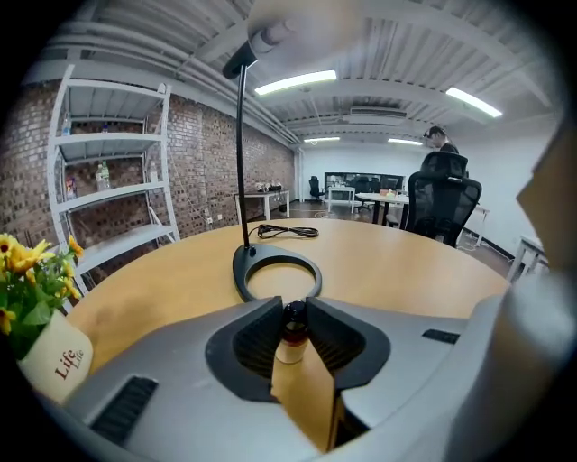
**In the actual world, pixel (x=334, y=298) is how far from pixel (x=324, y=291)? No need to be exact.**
21 millimetres

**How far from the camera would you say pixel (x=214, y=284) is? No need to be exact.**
221 millimetres

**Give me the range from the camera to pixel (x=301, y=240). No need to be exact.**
408 millimetres

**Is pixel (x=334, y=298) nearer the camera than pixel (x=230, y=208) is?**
yes

